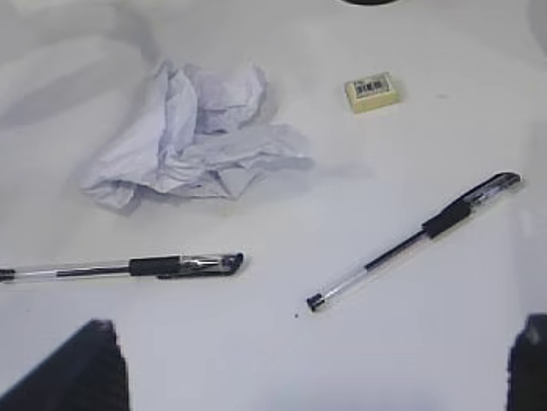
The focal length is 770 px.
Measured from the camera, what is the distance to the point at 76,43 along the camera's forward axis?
2.050 feet

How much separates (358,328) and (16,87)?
1.118ft

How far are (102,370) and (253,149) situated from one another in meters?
0.371

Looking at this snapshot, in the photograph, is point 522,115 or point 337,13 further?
point 337,13

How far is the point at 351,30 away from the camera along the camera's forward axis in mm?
577

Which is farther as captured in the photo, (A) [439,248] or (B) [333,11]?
(B) [333,11]

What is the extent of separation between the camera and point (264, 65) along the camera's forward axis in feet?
1.873

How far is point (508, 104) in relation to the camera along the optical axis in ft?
1.658

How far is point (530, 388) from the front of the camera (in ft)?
0.348

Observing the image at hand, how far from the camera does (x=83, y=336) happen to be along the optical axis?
11.1 centimetres

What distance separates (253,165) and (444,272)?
0.455ft

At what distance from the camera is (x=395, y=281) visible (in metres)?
0.438

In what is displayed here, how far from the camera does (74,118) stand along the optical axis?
1.869ft

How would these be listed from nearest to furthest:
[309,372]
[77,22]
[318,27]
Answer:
[309,372] → [318,27] → [77,22]

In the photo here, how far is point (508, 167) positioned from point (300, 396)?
0.635 feet

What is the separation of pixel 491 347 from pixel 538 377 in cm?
31.6

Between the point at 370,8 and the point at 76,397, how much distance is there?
0.531 meters

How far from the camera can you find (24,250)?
1.643 feet

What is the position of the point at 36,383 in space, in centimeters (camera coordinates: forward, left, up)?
(9.8, 2.9, -2.2)

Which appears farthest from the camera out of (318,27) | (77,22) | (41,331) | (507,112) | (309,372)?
(77,22)

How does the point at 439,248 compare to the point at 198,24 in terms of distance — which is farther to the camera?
the point at 198,24

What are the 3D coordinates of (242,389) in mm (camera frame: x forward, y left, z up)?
(416, 16, -98)

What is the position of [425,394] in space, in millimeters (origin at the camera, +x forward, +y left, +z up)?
(396, -78, -97)
